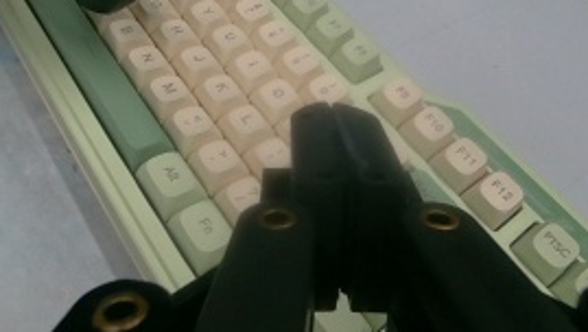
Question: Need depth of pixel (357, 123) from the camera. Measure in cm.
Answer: 10.7

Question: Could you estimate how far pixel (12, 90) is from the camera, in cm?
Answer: 20.7

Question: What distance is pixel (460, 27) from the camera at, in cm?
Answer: 30.9

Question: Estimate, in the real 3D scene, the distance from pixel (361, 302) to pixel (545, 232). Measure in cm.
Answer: 12.4

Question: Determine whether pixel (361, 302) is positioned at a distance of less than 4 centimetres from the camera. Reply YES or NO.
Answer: NO

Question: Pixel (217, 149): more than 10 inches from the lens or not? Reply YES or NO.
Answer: NO

